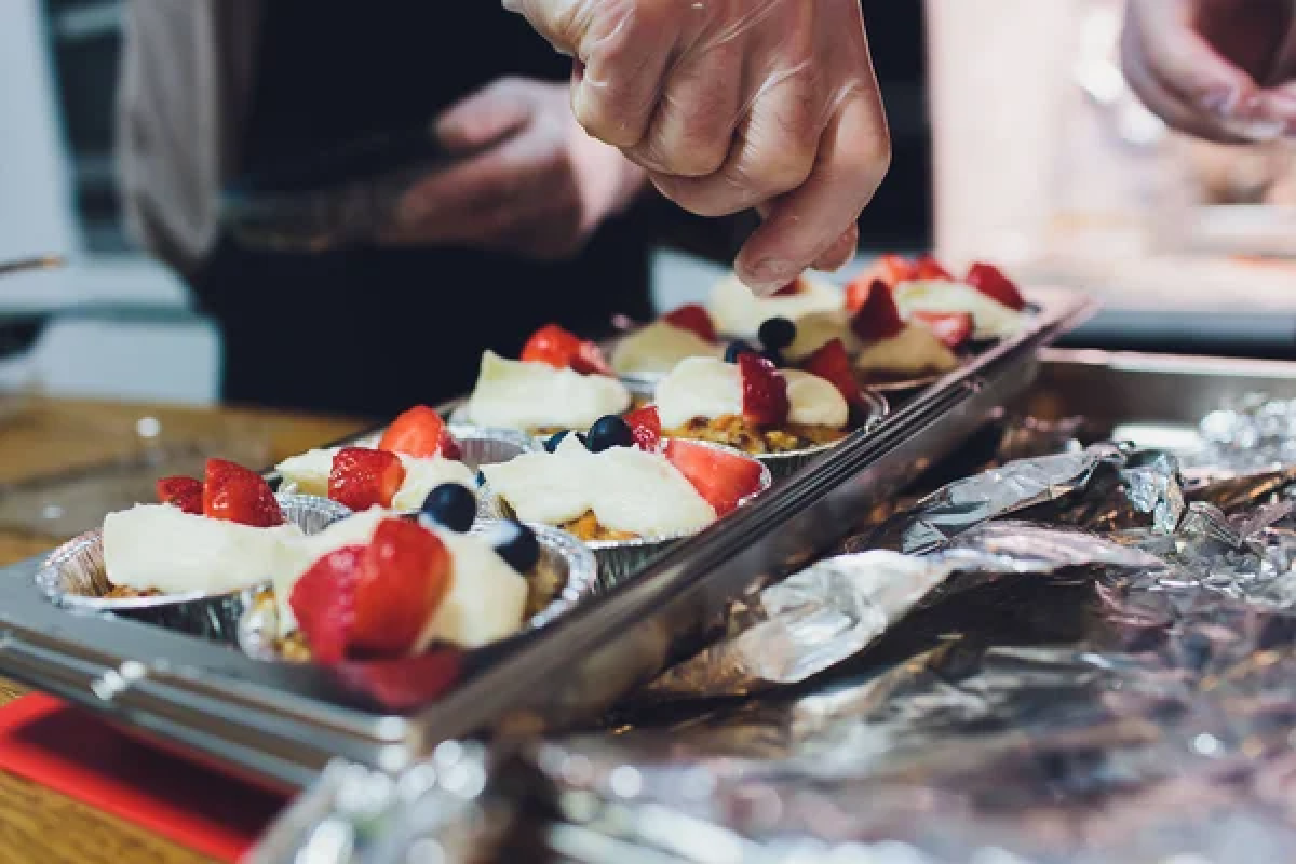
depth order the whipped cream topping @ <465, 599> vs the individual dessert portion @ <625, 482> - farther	the individual dessert portion
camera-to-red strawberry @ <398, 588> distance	39cm
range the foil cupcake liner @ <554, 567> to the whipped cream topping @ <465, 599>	4cm
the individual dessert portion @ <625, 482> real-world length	7cm
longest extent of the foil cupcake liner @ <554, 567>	8cm
